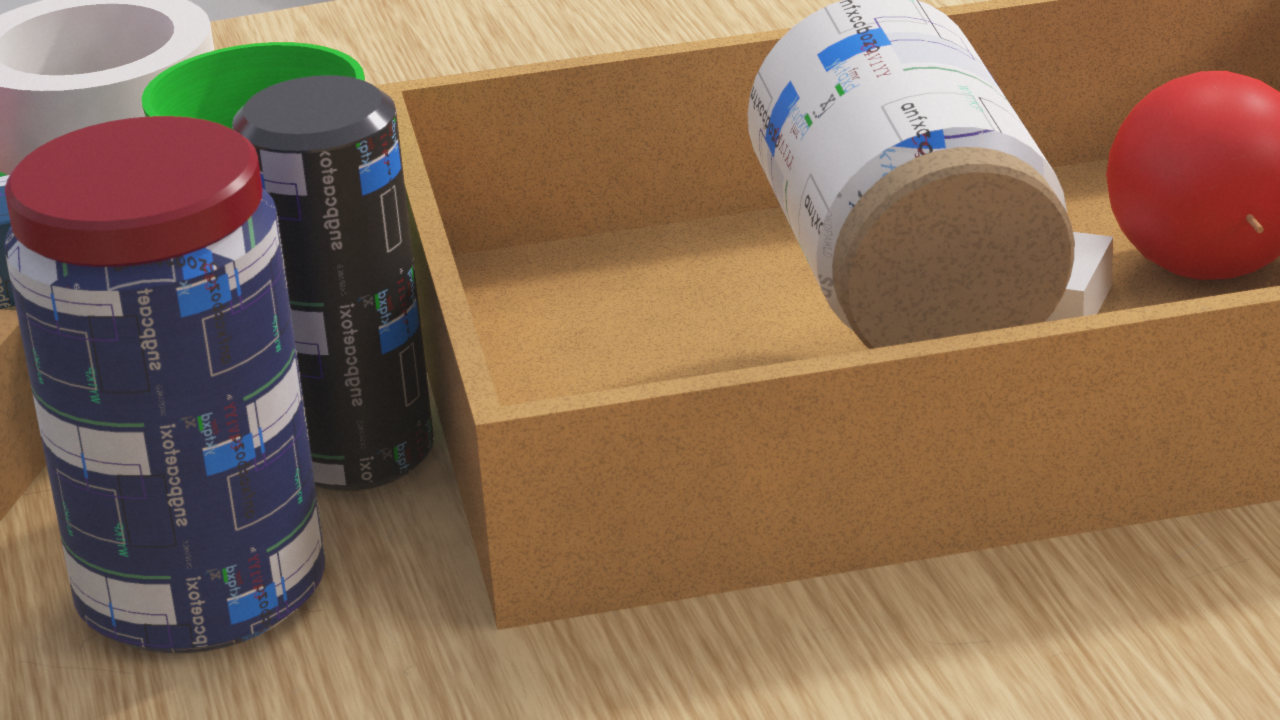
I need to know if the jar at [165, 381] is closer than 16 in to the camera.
no
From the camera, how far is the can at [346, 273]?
roughly 36.1 in
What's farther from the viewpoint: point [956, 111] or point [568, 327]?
point [568, 327]
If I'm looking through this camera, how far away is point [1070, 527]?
roughly 35.8 in
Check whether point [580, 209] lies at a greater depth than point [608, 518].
yes
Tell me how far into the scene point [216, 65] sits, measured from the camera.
roughly 40.7 in
